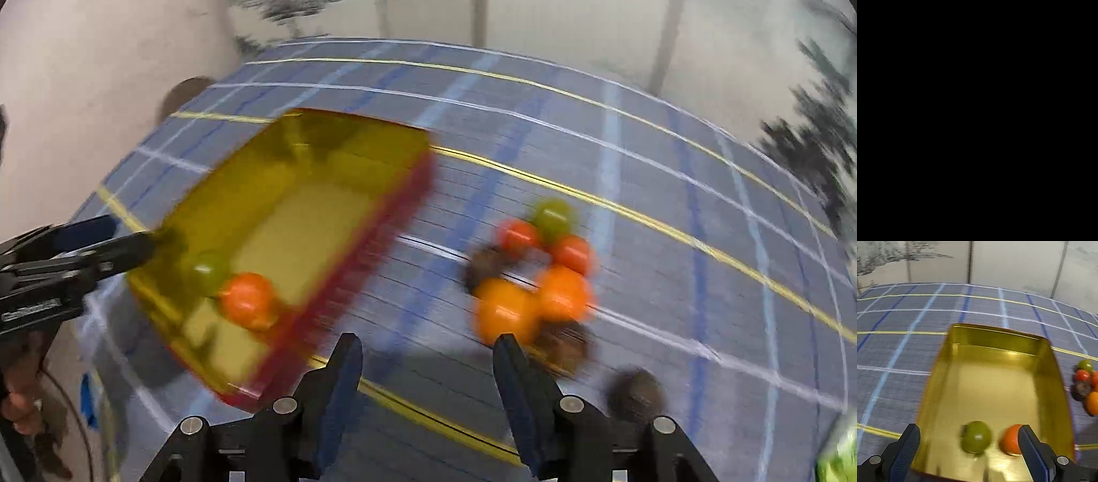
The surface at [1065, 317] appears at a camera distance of 48cm.
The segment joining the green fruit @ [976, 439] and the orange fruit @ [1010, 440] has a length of 4cm.
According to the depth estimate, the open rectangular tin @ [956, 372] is 26cm from the camera.
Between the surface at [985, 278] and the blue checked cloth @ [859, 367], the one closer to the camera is the blue checked cloth @ [859, 367].
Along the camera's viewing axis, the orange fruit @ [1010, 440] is 17cm out.
